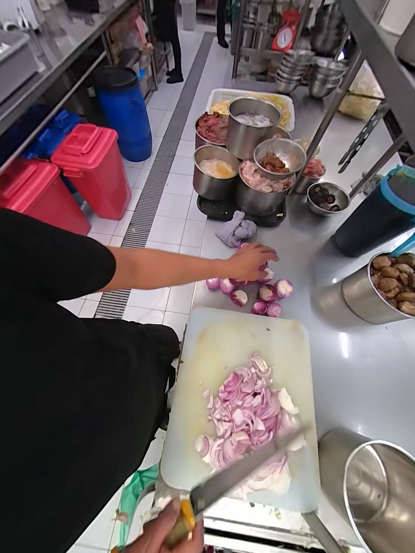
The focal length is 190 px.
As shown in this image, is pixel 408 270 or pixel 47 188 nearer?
pixel 408 270

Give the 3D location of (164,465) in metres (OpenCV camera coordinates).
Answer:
(-0.095, 0.420, 0.423)

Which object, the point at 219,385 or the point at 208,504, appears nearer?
the point at 208,504

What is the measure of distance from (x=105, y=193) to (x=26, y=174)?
448 mm

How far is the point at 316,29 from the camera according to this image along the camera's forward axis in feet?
4.956

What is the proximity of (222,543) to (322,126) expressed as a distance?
1.082m

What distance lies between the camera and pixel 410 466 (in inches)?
13.77

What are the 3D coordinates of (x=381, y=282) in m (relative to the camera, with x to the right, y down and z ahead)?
(0.458, 0.015, 0.501)

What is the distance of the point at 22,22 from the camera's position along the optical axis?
1.071 m

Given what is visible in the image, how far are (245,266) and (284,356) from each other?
264 millimetres

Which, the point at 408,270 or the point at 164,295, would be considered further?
the point at 164,295

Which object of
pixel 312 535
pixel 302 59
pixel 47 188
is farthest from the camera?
pixel 47 188

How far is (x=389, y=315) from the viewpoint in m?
0.541

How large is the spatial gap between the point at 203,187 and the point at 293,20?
1859 mm

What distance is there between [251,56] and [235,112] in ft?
5.268

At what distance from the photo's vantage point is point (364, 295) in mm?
581

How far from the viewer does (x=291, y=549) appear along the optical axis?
390 millimetres

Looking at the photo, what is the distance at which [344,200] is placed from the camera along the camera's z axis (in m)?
0.769

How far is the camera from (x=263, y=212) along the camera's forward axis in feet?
2.423

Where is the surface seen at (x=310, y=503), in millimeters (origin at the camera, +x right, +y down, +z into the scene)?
(213, 471, 395)

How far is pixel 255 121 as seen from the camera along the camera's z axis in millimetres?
662

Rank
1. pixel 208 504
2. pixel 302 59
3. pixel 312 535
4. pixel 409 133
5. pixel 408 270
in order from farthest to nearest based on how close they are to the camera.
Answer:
pixel 302 59
pixel 409 133
pixel 408 270
pixel 312 535
pixel 208 504

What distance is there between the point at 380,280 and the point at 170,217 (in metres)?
1.648
